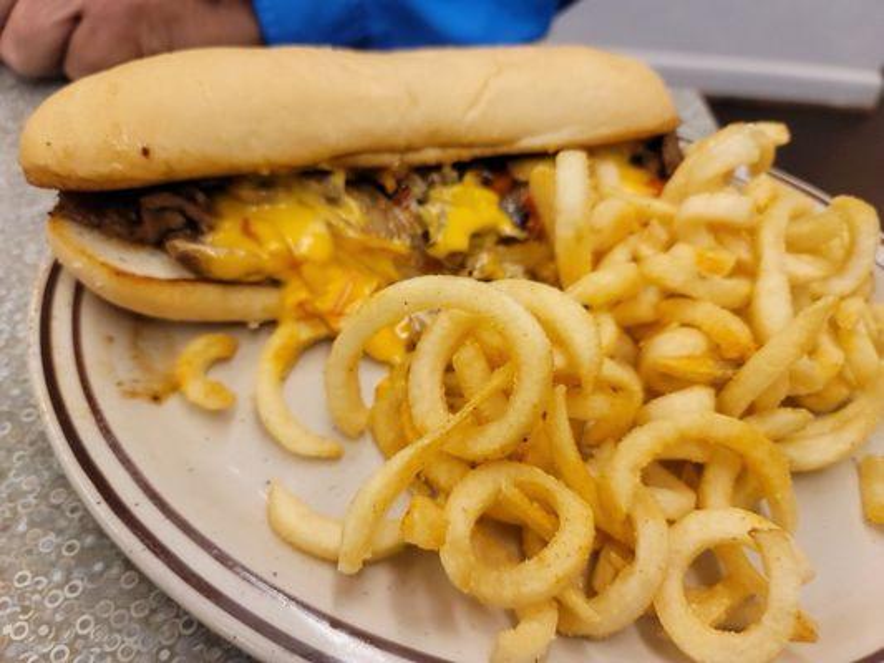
1. Does the melted yellow cheese at column 306, row 256 fit in 6 cm of space side to side?
(A) No
(B) Yes
(B) Yes
2. Please tell me the depth of the sandwich bread crust at column 334, row 111 as seen from the camera.
(A) 40.7 cm
(B) 57.8 cm
(A) 40.7 cm
3. Give an estimate of the overall length of the sandwich bread crust at column 334, row 111.
(A) 7.7 cm
(B) 12.4 cm
(C) 19.9 cm
(C) 19.9 cm
